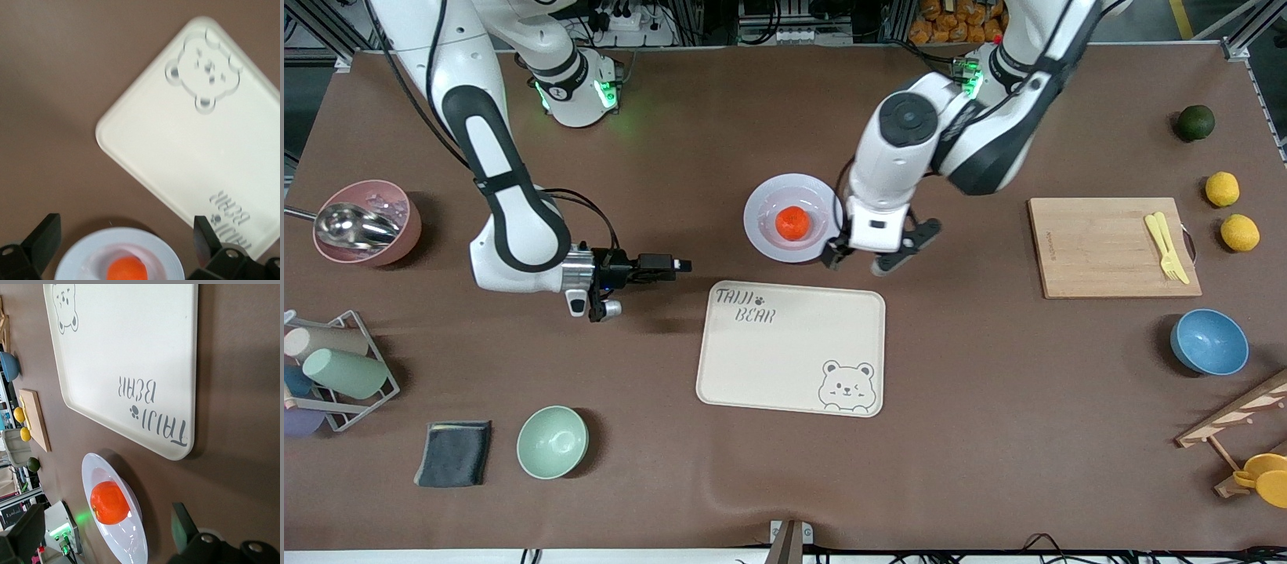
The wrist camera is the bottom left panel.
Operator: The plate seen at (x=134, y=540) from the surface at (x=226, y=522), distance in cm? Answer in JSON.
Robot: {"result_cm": 20.9}
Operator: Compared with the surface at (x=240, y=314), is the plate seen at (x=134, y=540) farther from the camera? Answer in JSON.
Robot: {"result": true}
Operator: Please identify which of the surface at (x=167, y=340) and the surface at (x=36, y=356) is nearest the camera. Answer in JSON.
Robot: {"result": "surface at (x=167, y=340)"}
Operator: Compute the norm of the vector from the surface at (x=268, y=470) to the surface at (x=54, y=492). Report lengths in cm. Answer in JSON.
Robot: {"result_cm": 105.7}
